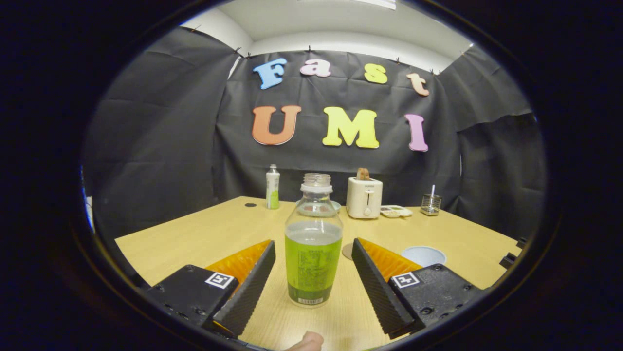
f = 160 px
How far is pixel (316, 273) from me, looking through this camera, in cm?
12.8 cm
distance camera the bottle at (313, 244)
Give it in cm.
12.7 cm
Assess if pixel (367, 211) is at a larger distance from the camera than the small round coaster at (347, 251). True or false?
True
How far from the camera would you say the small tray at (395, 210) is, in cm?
64.6 cm
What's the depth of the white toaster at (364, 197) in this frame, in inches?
22.6 in
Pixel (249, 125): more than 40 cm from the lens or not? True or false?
True
